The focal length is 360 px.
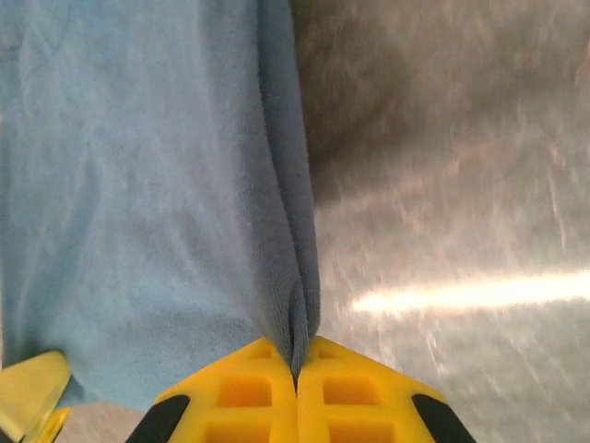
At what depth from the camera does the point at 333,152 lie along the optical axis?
15.2 cm

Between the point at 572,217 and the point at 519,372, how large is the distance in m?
0.069

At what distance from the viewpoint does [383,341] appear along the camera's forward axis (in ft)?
0.571

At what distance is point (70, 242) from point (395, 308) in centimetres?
19.4

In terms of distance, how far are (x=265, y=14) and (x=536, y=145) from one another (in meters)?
0.099

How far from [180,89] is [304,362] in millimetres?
136

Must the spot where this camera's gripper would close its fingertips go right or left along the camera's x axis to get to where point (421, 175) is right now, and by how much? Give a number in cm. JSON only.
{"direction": "right", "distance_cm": 4.6}

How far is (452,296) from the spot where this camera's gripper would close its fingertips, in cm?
8.3

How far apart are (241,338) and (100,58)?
161mm

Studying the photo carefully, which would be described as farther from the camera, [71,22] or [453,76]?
[71,22]

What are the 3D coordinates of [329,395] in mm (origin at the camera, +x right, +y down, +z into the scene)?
(6, 35, 71)

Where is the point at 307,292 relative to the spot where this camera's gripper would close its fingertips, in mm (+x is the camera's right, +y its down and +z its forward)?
(2, -16, 0)

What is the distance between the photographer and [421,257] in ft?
0.488

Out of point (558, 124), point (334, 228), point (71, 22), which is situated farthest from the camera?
point (71, 22)

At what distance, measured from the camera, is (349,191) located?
6.06 inches

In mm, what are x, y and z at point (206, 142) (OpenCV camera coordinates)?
(-40, -33, 157)

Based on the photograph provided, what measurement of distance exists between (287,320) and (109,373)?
148 millimetres

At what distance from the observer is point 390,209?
0.148 metres

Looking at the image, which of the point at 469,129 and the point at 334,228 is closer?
the point at 469,129

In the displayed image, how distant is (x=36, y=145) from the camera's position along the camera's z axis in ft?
0.755

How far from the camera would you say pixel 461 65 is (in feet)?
0.385

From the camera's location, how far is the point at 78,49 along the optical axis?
0.195 meters

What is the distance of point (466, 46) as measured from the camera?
115mm

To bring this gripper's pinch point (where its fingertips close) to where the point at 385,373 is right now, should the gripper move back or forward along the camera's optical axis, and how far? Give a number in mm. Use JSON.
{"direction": "back", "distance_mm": 23}

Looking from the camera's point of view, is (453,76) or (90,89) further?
(90,89)

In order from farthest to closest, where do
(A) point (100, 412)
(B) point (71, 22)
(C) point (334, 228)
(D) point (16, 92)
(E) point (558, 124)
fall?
(A) point (100, 412) → (D) point (16, 92) → (B) point (71, 22) → (C) point (334, 228) → (E) point (558, 124)

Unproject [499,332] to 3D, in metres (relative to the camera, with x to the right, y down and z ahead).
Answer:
(0.081, 0.046, 0.144)
